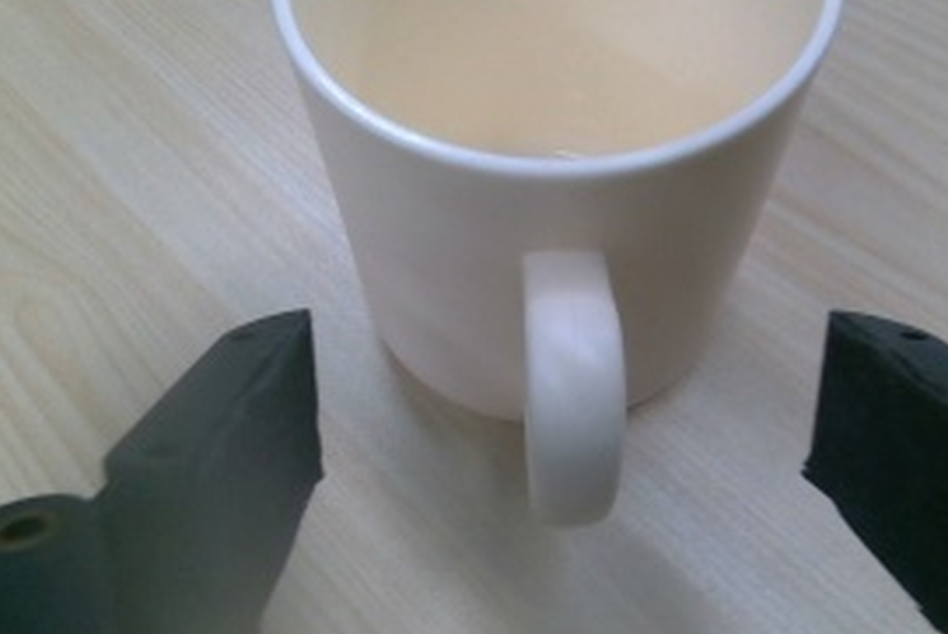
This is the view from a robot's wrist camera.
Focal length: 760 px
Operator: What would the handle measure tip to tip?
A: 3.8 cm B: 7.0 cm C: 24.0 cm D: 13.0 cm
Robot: A
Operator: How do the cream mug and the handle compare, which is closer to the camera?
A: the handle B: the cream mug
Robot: A
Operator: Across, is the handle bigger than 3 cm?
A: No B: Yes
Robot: A
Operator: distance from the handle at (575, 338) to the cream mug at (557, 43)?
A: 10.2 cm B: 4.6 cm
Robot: A
